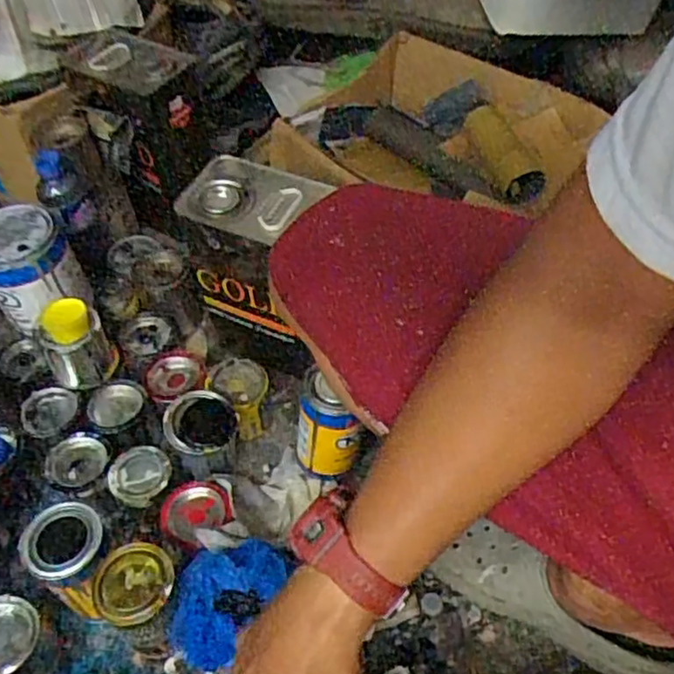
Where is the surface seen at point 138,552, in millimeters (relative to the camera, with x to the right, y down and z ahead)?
(-182, 197, 610)

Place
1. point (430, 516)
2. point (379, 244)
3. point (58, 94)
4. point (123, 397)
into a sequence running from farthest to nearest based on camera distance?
1. point (58, 94)
2. point (123, 397)
3. point (379, 244)
4. point (430, 516)

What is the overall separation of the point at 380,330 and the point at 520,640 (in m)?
0.439

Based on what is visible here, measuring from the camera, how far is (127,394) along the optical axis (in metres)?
0.802

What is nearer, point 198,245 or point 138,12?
point 198,245

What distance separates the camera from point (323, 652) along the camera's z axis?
37.7cm

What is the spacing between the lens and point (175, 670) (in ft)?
2.089

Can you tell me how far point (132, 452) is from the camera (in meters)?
0.736

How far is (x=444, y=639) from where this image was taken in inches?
26.70

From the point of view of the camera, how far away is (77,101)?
0.881 m

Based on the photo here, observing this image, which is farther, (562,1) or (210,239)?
(562,1)

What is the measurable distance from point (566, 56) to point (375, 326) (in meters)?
0.720

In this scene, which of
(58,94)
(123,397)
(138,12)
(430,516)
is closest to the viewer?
(430,516)

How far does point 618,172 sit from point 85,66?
0.791m

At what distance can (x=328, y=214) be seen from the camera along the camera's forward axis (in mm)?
433

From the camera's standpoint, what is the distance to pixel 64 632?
0.679 m

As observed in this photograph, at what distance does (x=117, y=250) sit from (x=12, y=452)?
0.312 metres

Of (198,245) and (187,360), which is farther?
(187,360)

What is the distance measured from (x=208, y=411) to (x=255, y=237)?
191mm

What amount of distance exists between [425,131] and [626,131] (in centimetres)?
77.7

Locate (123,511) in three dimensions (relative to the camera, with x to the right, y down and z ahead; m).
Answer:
(-0.238, 0.194, 0.746)

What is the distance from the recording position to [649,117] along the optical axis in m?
0.276

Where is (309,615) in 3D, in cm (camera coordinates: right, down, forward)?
(-1.5, 15.9, 38.1)
